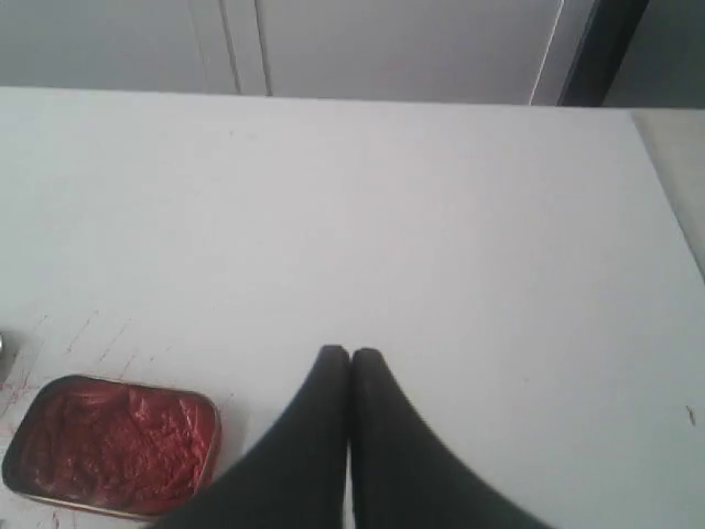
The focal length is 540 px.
- Estimate how far the spot at pixel (553, 147) lies from the spot at pixel (334, 106) in the physical scene. In centimeters, please.
- 24.0 centimetres
- Compute the depth of the spot at pixel (433, 344) in camera coordinates. In centimeters, please.
- 42.4 centimetres
- How far does the spot at pixel (651, 171) lie from the point of view of this shot? In centimeters, please.
- 53.4 centimetres
